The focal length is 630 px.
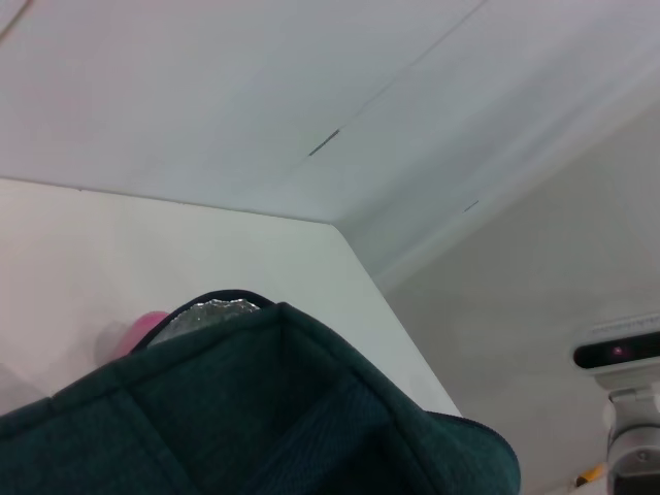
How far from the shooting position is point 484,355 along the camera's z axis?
5.050 ft

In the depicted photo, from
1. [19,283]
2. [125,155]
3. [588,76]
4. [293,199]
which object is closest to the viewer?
[19,283]

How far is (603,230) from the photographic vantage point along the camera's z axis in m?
1.43

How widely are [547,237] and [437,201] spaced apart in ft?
1.52

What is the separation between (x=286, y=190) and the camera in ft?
2.42

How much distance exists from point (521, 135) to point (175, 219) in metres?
0.66

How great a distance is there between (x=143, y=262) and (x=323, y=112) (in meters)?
0.23

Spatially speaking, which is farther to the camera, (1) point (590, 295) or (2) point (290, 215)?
(1) point (590, 295)

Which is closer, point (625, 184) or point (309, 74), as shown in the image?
point (309, 74)

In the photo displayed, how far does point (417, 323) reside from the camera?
1585 mm

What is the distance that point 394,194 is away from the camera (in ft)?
3.17

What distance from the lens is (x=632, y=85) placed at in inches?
44.76

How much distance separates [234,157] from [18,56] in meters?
0.26

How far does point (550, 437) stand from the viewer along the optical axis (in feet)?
5.04

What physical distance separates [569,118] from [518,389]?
2.334ft

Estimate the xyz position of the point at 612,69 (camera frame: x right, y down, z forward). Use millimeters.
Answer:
(447, -281, 985)

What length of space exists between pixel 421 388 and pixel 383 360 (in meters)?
0.09

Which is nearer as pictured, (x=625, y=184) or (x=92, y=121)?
(x=92, y=121)

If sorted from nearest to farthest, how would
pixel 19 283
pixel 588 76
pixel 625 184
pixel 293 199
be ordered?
pixel 19 283
pixel 293 199
pixel 588 76
pixel 625 184

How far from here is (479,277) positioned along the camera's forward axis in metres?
1.52

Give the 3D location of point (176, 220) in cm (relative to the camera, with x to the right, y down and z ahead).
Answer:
(-14.1, -2.9, 60.3)

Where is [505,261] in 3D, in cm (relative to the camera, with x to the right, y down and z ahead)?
(43.3, 2.6, 150.1)

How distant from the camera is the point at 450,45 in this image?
0.63 meters
